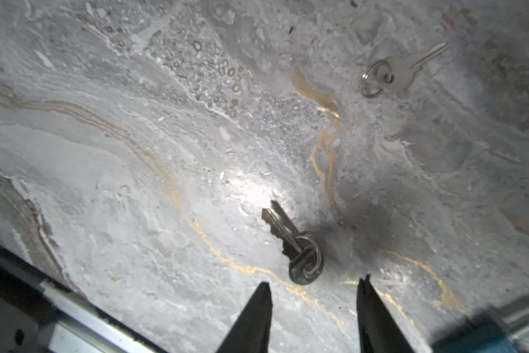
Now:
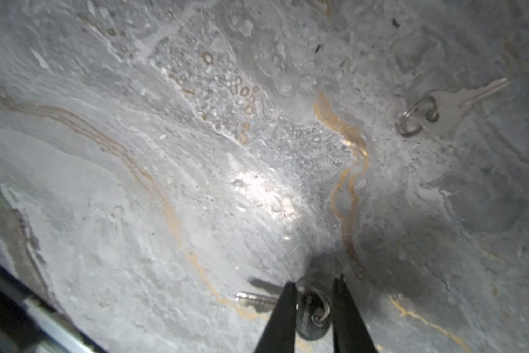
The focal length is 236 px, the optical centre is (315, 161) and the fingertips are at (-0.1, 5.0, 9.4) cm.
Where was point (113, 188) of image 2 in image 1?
[118, 169]
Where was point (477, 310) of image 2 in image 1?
[440, 240]
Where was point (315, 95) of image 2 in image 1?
[292, 70]
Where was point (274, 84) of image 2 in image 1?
[256, 63]
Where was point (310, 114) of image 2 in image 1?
[289, 87]
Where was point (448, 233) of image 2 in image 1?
[410, 177]
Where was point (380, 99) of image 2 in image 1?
[346, 68]
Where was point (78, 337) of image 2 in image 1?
[93, 312]
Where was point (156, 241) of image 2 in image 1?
[161, 214]
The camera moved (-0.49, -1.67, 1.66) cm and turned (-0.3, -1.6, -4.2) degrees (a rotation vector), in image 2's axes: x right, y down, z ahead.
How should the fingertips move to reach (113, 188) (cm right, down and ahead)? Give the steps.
In image 1: (118, 169)
Lens distortion: small
Without the rotation = (118, 169) rotated by (0.3, 1.6, 4.2) degrees = (129, 154)
Disparity in y = 154 - 188 = -34 px
Pixels from centre = 154 - 161 = -7 px
Depth = (focal length * move down - pixels from centre * move ahead) / disparity = (236 * (-1.67) - (-7) * 1.66) / (-34) = (-394.12 - (-11.62)) / (-34) = -382.5 / (-34) = 11.2 cm
Right of the camera = (x - centre x) * depth / focal length = (113 - 315) * 11.2 / 236 = -9.6 cm
Down from the camera = (y - centre y) * depth / focal length = (188 - 161) * 11.2 / 236 = 1.3 cm
Offset = (right, down, depth) - fingertips = (-9.6, 1.3, 11.2) - (-0.1, 5.0, 9.4) = (-9.5, -3.7, 1.8) cm
If I closed now, would that point be between the fingertips? no
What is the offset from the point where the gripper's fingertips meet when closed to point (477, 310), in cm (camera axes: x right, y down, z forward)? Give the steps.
In image 1: (440, 240)
Lens distortion: small
Without the rotation = (440, 240) rotated by (0.3, 1.6, 4.2) degrees = (442, 249)
Disparity in y = 249 - 310 = -61 px
Pixels from centre = 249 - 161 = 88 px
Depth = (focal length * move down - pixels from centre * move ahead) / disparity = (236 * (-1.67) - 88 * 1.66) / (-61) = (-394.12 - 146.08) / (-61) = -540.2 / (-61) = 8.9 cm
Right of the camera ≈ 6.2 cm
Down from the camera ≈ 5.3 cm
Offset = (right, down, depth) - fingertips = (6.2, 5.3, 8.9) - (-0.1, 5.0, 9.4) = (6.3, 0.3, -0.5) cm
If I closed now, would that point be between the fingertips? no
